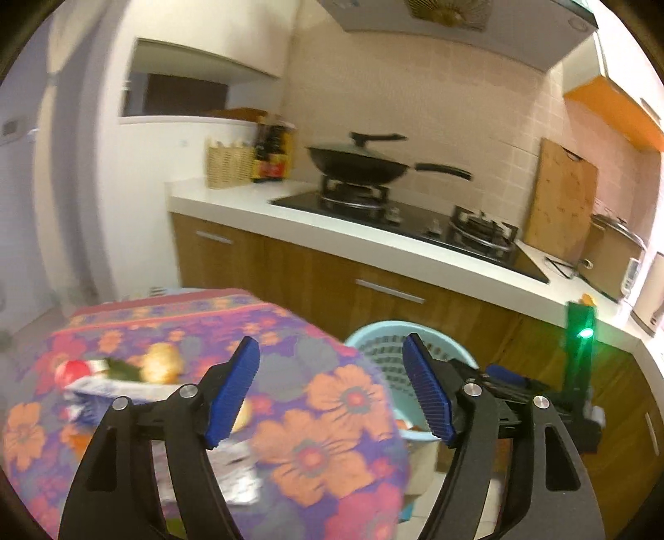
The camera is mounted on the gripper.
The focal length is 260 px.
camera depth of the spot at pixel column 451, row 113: 76.1 cm
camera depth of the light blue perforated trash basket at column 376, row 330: 50.0 cm
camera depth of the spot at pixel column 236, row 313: 39.5 cm
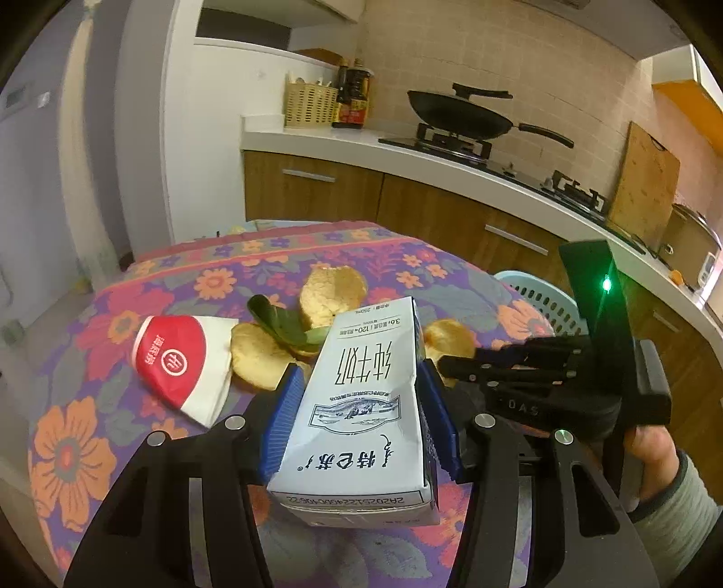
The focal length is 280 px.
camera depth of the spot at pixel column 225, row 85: 44.9 cm
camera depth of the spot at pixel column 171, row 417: 15.6 cm
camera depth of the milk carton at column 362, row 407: 9.9 cm
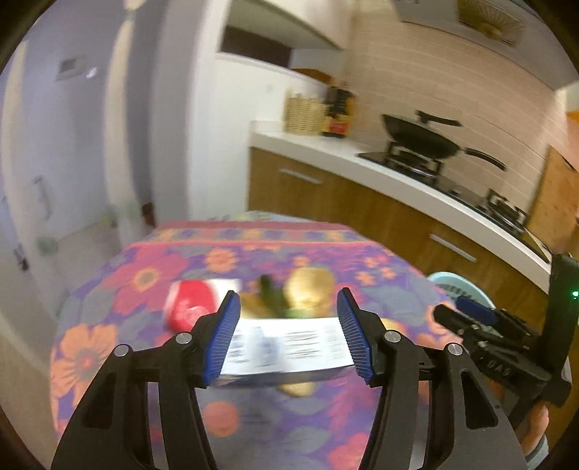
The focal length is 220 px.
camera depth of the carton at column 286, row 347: 17.6 cm
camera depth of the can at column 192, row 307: 20.3 cm
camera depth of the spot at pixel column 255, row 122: 66.8 cm
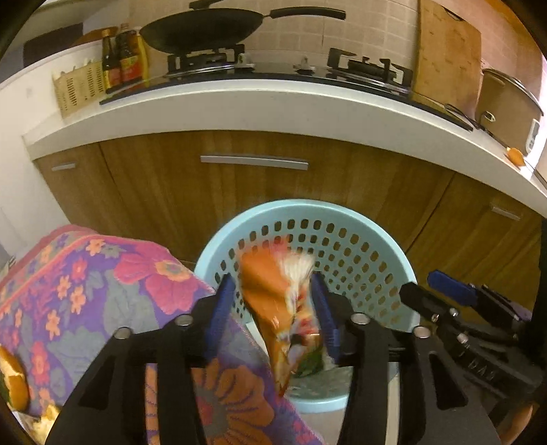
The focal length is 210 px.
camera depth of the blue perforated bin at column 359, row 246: 30.6 cm
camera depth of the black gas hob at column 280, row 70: 27.8 cm
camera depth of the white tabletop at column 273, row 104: 20.5 cm
